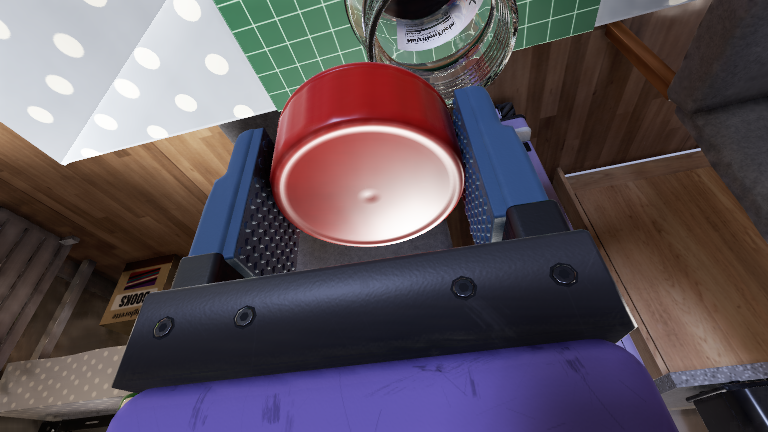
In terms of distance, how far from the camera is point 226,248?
88mm

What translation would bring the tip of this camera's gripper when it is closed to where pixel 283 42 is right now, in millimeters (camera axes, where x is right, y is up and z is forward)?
(-79, 122, 160)

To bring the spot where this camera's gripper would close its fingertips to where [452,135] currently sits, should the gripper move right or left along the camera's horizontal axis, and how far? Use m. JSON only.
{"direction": "right", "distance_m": 0.027}

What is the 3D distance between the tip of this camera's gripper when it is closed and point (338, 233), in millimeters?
34

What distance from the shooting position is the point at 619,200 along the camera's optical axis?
1372mm

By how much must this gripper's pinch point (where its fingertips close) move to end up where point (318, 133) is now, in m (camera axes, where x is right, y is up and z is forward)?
(-0.011, -0.003, -0.038)

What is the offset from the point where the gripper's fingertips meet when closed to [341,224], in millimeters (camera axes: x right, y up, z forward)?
(-10, -28, -4)

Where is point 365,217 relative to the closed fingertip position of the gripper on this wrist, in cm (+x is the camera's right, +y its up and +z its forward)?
(-0.1, -2.6, -0.7)

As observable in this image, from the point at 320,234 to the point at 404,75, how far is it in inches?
2.50

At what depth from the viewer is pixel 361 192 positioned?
0.365ft

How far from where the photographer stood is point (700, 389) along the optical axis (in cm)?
101.8

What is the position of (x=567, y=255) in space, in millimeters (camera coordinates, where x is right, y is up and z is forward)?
(34, -7, 63)

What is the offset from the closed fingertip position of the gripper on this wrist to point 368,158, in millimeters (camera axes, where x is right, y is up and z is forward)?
(1, -8, -29)

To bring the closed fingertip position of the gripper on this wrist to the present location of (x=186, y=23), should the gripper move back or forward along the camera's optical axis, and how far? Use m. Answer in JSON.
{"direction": "forward", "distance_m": 0.146}

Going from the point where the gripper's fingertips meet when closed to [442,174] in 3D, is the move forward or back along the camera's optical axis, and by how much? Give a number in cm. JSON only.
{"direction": "back", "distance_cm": 2.2}

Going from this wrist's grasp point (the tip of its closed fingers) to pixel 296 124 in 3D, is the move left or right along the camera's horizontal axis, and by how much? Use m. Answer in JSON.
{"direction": "left", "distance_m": 0.019}

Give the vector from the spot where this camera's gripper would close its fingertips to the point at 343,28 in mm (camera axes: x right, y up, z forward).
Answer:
(-28, 131, 154)

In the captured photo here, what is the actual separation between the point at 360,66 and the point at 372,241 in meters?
0.06

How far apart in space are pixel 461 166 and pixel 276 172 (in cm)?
5.6

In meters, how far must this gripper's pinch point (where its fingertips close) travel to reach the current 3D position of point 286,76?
0.23
